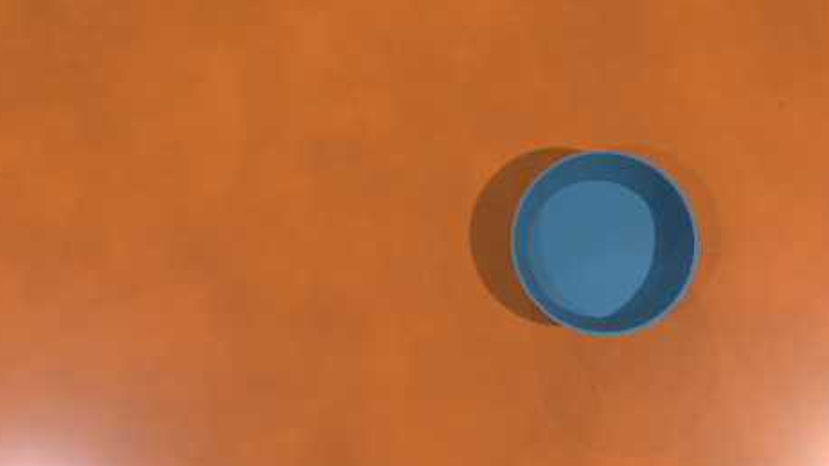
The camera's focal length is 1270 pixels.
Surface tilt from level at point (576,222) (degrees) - 0 deg
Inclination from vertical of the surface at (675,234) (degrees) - 19 deg
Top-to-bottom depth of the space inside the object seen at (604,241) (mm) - 21 millimeters
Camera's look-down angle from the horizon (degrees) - 83 deg
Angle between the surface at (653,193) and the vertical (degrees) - 19 deg
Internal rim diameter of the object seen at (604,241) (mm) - 64 millimeters
